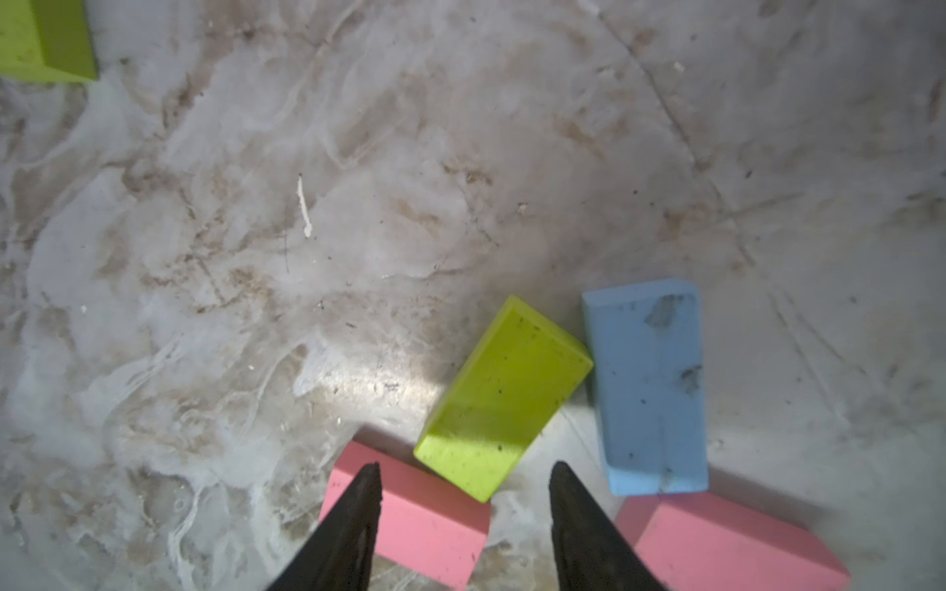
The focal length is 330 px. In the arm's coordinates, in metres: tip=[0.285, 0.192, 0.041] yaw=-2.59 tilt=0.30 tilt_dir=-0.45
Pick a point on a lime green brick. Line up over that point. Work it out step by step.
Lime green brick: at (504, 396)
Spot straight below the gripper: (476, 447)
Offset right in the picture ≈ 0.009 m
Offset up in the picture ≈ 0.018 m
Picture right, in the arm's axes = (cos(yaw), sin(yaw)) = (cos(-2.59), sin(-2.59)) = (-0.852, -0.524)
Picture up, in the arm's axes = (-sin(yaw), cos(yaw)) = (0.524, -0.852)
Move = offset right × picture right + offset up × picture up = 0.009 × (-0.852, -0.524) + 0.018 × (0.524, -0.852) = (0.002, -0.020) m
New position = tip + move = (0.285, 0.192) + (0.002, -0.020) = (0.287, 0.172) m
Distance to move = √(0.002² + (-0.020)²) = 0.02010 m
Lined up already (within 0.02 m)? 0.02010 ≥ 0.02, so no
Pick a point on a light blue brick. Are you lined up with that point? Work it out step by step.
Light blue brick: at (647, 389)
Spot straight below the gripper: (476, 447)
Offset right in the picture ≈ 0.050 m
Offset up in the picture ≈ 0.024 m
Picture right, in the arm's axes = (cos(yaw), sin(yaw)) = (cos(-2.59), sin(-2.59)) = (-0.852, -0.524)
Picture up, in the arm's axes = (-sin(yaw), cos(yaw)) = (0.524, -0.852)
Move = offset right × picture right + offset up × picture up = 0.050 × (-0.852, -0.524) + 0.024 × (0.524, -0.852) = (-0.030, -0.047) m
New position = tip + move = (0.285, 0.192) + (-0.030, -0.047) = (0.255, 0.145) m
Distance to move = √((-0.030)² + (-0.047)²) = 0.056 m
Lined up (within 0.02 m)? 0.056 ≥ 0.02, so no
